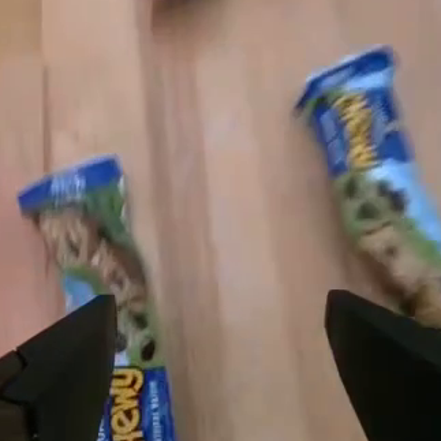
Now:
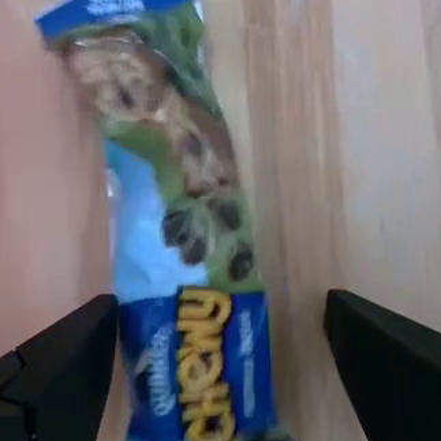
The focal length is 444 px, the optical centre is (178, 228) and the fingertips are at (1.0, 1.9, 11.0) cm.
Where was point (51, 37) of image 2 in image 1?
[27, 210]
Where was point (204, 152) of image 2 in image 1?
[123, 280]
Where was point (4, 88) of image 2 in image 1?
out of view
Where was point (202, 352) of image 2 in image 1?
[126, 409]
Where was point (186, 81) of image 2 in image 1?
[113, 234]
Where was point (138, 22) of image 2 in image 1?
[82, 200]
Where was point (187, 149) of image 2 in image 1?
[113, 280]
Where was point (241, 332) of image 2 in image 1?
[151, 394]
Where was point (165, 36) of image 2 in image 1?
[98, 208]
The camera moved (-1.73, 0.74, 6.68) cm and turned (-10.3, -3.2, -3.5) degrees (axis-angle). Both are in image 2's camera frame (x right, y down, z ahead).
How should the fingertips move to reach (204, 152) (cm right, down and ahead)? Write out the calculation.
Match in image 1: (123, 280)
Lens distortion: small
With the camera's turn undone = (123, 280) rotated by (10.3, 3.2, 3.5) degrees = (148, 197)
Disparity in x = 148 - 204 = -56 px
Pixels from centre = 148 - 178 = -30 px
Depth = (focal length × move right - pixels from centre × move ahead) / disparity = (444 × (-1.73) - (-30) × 6.68) / (-56) = (-768.12 - (-200.4)) / (-56) = -567.72 / (-56) = 10.1 cm
Right of the camera = (x - centre x) × depth / focal length = (204 - 178) × 10.1 / 444 = 0.6 cm
Down from the camera = (y - centre y) × depth / focal length = (152 - 228) × 10.1 / 444 = -1.7 cm
Offset = (right, down, depth) - fingertips = (0.6, -1.7, 10.1) - (1.0, 1.9, 11.0) = (-0.4, -3.6, -0.9) cm
Is that point where the fingertips would close? no
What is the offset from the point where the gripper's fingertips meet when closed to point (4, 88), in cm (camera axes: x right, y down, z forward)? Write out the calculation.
Match in image 1: out of view, so can't triangulate
Estimated depth ≈ 12.9 cm
Right of the camera = (x - centre x) × depth / focal length = (4 - 178) × 12.9 / 444 = -5.1 cm
Down from the camera = (y - centre y) × depth / focal length = (88 - 228) × 12.9 / 444 = -4.1 cm
Offset = (right, down, depth) - fingertips = (-5.1, -4.1, 12.9) - (1.0, 1.9, 11.0) = (-6.1, -6.0, 1.9) cm
Is that point where the fingertips would close? no
